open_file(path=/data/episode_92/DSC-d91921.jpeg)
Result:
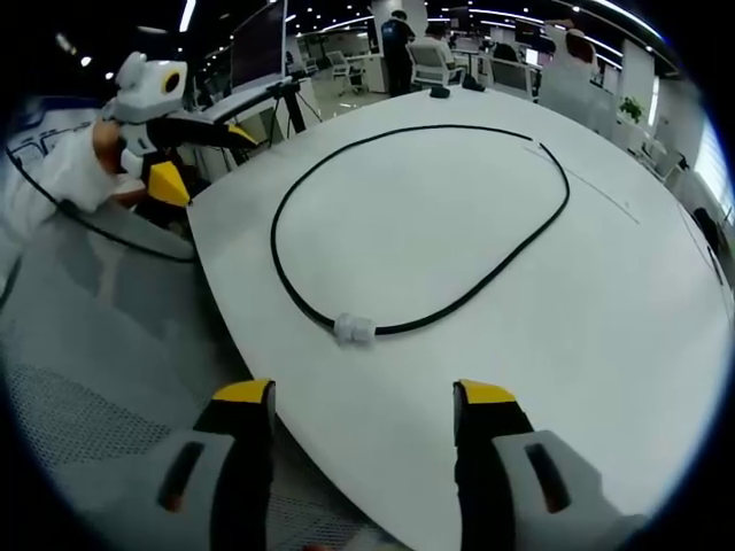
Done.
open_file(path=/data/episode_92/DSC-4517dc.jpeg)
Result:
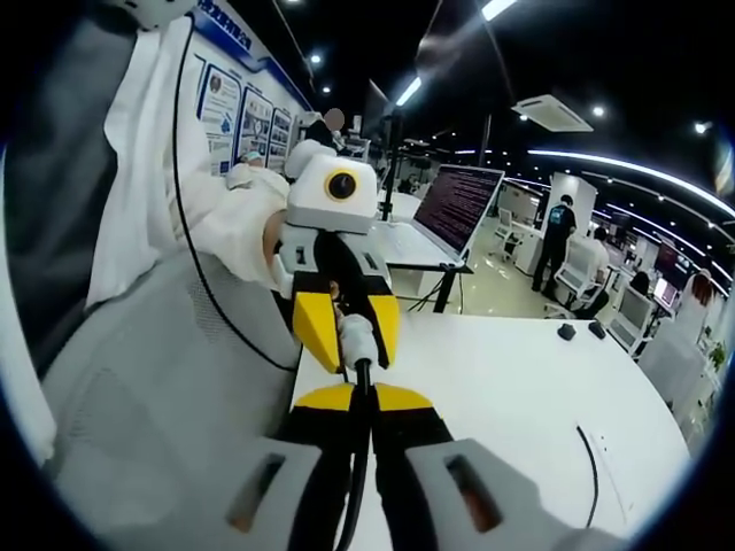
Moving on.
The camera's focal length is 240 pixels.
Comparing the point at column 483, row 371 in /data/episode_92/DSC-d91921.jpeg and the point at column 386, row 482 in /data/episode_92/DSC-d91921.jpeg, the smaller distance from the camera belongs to the point at column 386, row 482 in /data/episode_92/DSC-d91921.jpeg.
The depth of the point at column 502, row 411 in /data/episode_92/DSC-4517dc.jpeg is 337 mm.
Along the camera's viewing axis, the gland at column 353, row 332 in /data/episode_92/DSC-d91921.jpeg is 195 mm out.
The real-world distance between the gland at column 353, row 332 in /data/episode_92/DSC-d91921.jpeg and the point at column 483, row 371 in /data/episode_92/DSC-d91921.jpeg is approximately 110 mm.
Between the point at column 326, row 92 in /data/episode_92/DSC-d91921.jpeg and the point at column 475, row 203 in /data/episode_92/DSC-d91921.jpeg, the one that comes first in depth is the point at column 475, row 203 in /data/episode_92/DSC-d91921.jpeg.
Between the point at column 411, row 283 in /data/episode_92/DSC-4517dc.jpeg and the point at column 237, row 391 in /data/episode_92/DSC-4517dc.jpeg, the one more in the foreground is the point at column 237, row 391 in /data/episode_92/DSC-4517dc.jpeg.
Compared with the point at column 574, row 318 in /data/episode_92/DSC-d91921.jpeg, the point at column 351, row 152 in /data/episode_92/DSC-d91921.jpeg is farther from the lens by 227 mm.
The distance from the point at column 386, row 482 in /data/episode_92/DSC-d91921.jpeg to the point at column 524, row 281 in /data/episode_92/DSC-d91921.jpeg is 214 mm.
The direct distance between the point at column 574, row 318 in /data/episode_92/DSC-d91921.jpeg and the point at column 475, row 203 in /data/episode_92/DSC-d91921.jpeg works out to 184 mm.
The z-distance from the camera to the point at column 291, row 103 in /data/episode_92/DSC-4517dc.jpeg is 3074 mm.
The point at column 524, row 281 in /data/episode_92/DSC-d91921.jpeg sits 203 mm from the camera.
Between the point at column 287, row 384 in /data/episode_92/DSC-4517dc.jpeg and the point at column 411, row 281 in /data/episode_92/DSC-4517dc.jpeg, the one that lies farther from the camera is the point at column 411, row 281 in /data/episode_92/DSC-4517dc.jpeg.
